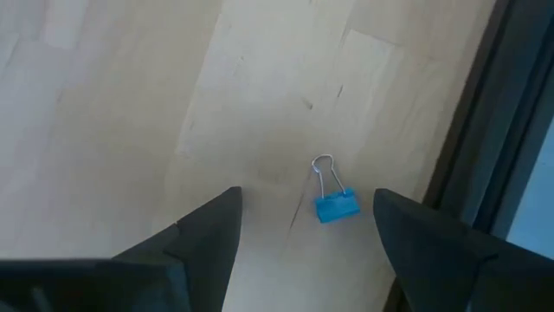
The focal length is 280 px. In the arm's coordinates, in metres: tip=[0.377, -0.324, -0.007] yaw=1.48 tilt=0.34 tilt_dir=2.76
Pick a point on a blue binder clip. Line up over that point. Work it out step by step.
Blue binder clip: at (333, 204)
Going straight down, the gripper lands at: (302, 202)
Gap right in the image ≈ 0.010 m
Gap up in the image ≈ 0.001 m
Image right, in the arm's axes = (cos(yaw), sin(yaw)) = (cos(1.48), sin(1.48)) = (0.091, 0.996)
Image up, in the arm's axes = (-sin(yaw), cos(yaw)) = (-0.996, 0.091)
Move = gap right * image right + gap up * image up = 0.010 * (0.091, 0.996) + 0.001 * (-0.996, 0.091) = (0.000, 0.010) m
Target = tip + move = (0.377, -0.324) + (0.000, 0.010) = (0.377, -0.314) m
Distance to move = sqrt(0.000^2 + 0.010^2) = 0.010 m
Lined up already (within 0.02 m)? 0.010 < 0.02, so yes
